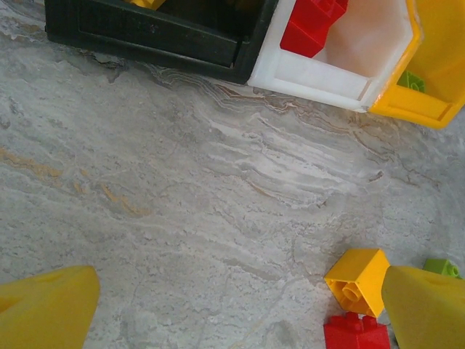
(1) Sweeping your eyes across from the left edge, would the white container at column 346, row 76 be seen after or before the midpoint?
Solution: after
(2) Would the horizontal pixel coordinate of the centre be smaller than that of the white container at column 346, row 76?
Solution: yes
